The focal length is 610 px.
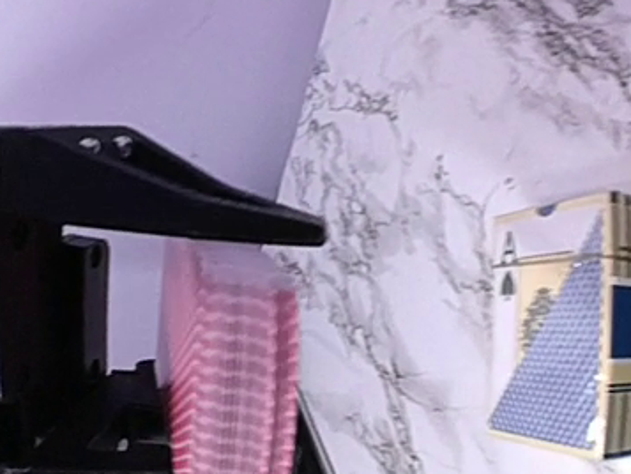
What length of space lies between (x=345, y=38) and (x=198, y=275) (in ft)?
1.30

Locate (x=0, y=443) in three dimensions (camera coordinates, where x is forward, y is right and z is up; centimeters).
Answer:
(15.5, -9.2, -6.0)

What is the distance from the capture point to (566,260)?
20.3 cm

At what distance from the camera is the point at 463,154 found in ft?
1.01

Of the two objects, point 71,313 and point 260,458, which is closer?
point 260,458

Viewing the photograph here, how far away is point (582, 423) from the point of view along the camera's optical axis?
7.30 inches

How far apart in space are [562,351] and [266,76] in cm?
44.6

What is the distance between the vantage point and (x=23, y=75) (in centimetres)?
51.0

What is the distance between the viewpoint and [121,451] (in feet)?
0.52

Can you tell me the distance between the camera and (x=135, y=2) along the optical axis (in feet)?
1.67

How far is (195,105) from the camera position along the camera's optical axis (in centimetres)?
57.4

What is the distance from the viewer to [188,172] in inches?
6.78

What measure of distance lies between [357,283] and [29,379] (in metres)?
0.27

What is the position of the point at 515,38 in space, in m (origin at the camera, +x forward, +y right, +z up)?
(0.274, 0.097, 0.096)

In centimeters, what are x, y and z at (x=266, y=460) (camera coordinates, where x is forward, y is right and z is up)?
(11.8, -1.0, -4.6)

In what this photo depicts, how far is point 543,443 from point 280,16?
0.46 metres

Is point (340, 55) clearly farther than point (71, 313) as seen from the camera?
Yes

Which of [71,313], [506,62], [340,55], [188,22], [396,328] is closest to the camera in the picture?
[71,313]

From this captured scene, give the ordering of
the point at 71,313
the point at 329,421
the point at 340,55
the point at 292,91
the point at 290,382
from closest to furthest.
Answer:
1. the point at 290,382
2. the point at 71,313
3. the point at 329,421
4. the point at 340,55
5. the point at 292,91

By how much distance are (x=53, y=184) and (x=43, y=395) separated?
0.226ft

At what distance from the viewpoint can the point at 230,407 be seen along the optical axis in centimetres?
11.8

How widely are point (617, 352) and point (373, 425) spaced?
0.672 ft

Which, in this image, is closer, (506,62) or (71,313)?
(71,313)
